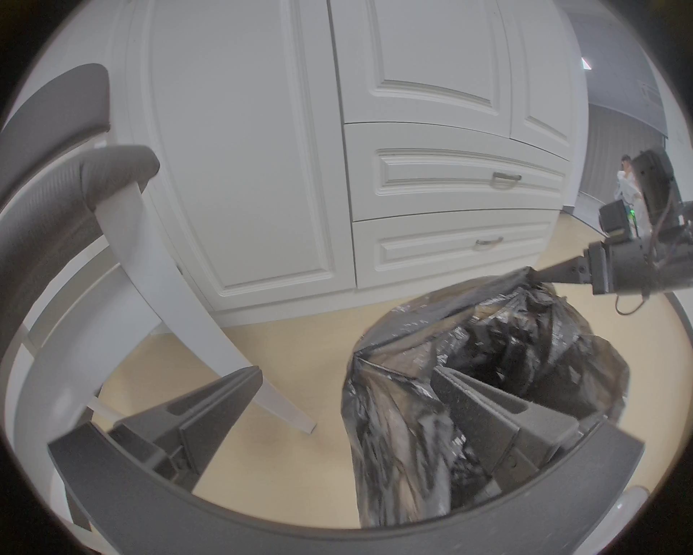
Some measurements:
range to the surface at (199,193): 27.9 cm.
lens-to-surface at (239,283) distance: 41.7 cm.
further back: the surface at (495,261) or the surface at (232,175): The surface at (495,261).
